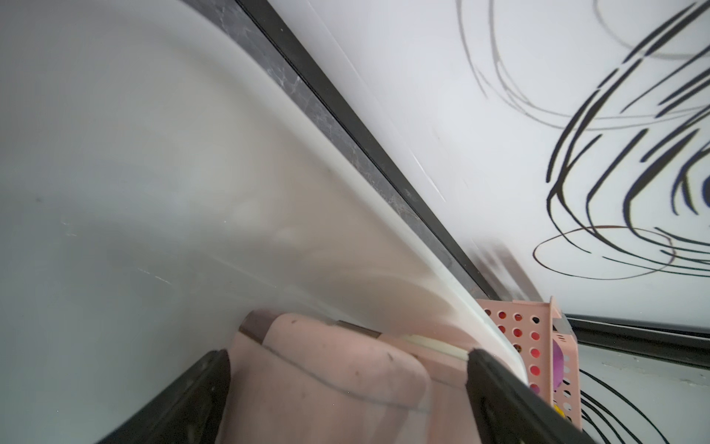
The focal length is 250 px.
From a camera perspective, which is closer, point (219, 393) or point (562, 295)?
point (219, 393)

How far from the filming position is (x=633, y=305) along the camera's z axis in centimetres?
35.0

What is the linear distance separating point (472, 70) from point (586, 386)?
512 millimetres

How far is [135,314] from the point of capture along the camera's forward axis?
93 mm

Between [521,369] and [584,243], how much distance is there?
169 mm

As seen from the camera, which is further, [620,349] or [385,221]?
[620,349]

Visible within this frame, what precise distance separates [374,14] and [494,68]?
87 millimetres

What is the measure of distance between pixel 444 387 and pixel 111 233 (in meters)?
0.138

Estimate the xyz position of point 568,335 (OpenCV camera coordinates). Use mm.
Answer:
(304, 146, 340)

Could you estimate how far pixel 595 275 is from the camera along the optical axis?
32.0 centimetres

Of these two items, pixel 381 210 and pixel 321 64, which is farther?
pixel 321 64

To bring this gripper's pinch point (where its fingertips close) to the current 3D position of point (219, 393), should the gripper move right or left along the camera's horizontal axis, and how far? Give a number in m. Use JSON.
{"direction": "left", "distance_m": 0.046}

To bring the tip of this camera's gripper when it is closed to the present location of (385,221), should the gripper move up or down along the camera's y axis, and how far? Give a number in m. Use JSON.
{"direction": "up", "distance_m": 0.050}

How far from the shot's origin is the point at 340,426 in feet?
0.211

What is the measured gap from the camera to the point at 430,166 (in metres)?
0.250

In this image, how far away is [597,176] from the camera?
208 millimetres

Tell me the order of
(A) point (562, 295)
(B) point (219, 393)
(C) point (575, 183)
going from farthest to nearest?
(A) point (562, 295), (C) point (575, 183), (B) point (219, 393)

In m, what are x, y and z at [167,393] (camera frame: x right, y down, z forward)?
(-0.052, 0.046, 0.071)

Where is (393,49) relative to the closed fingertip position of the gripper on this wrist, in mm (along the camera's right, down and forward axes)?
(32, -163, 80)

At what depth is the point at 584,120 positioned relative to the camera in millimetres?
177

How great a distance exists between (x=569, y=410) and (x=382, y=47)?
0.489 metres

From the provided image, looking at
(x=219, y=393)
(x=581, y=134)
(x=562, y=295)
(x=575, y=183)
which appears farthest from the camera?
(x=562, y=295)

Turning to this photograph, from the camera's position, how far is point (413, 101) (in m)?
0.201

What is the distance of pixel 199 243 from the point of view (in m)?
0.107

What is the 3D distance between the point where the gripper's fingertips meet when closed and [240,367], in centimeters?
4.2

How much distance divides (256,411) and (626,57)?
0.249 m

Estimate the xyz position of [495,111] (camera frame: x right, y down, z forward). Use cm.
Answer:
(11.4, -7.8, 18.9)
